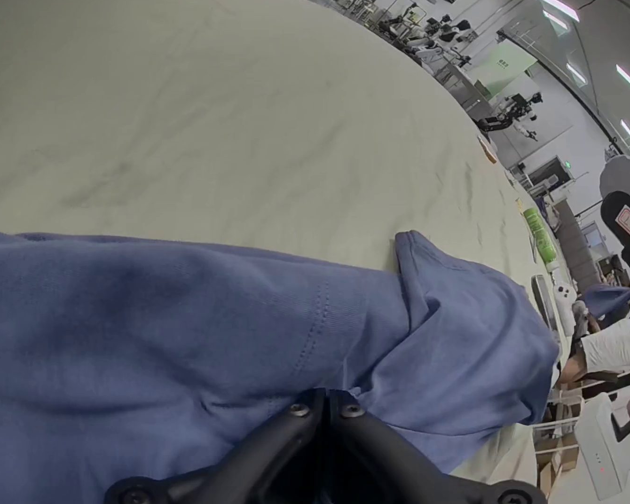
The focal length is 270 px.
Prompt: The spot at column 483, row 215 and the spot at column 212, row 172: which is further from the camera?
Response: the spot at column 483, row 215

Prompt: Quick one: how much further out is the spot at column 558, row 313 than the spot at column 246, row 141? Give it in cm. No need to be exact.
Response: 29 centimeters

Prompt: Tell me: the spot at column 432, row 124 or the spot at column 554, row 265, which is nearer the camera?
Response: the spot at column 432, row 124

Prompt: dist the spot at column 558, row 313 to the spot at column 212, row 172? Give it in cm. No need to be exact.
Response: 74 centimeters

